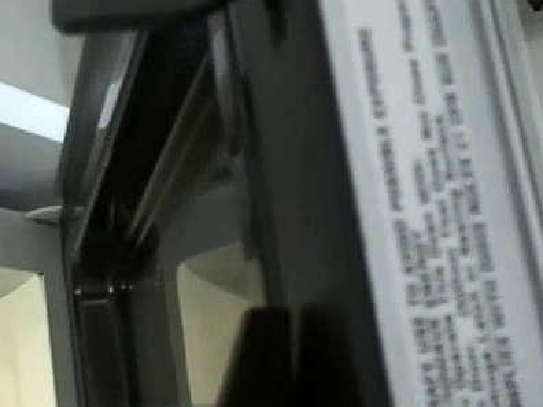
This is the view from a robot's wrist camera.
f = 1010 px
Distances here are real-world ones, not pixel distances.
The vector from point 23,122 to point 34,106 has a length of 13mm.
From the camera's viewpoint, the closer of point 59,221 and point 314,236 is point 314,236.
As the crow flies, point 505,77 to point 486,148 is 12mm.
